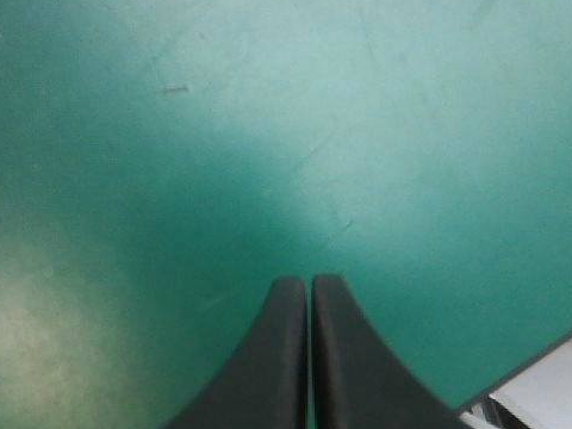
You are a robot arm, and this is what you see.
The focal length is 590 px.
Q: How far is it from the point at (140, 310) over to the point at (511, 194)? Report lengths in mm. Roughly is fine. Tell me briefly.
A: Around 115 mm.
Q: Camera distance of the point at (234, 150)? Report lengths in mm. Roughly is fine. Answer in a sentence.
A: I'd say 169 mm.
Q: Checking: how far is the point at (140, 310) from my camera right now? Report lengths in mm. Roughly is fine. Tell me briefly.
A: 172 mm, roughly.
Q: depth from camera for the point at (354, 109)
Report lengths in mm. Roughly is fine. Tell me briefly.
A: 171 mm from the camera.
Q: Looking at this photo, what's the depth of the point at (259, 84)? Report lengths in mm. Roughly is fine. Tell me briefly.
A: 168 mm from the camera.
